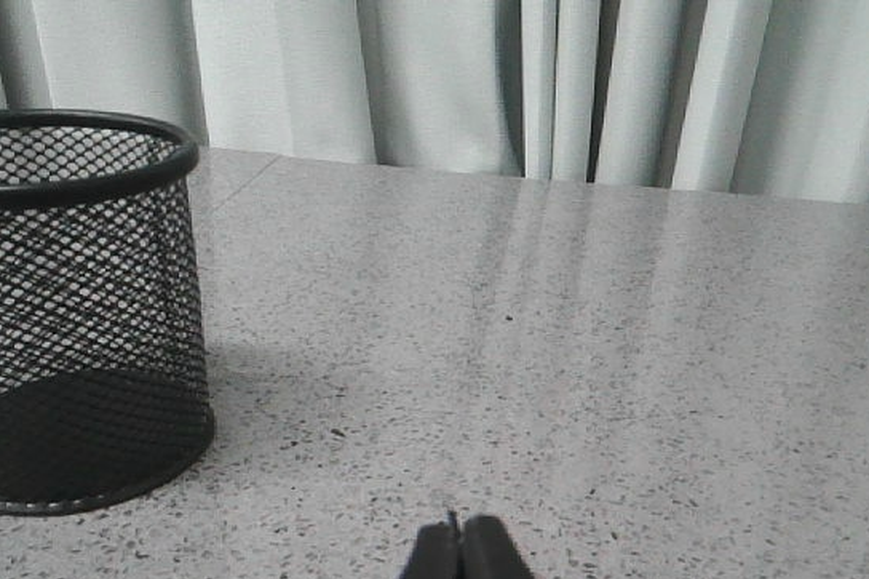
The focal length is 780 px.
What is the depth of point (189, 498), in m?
0.233
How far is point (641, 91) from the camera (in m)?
0.575
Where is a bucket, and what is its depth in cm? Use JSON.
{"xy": [72, 306], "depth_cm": 19.9}
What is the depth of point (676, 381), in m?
0.318
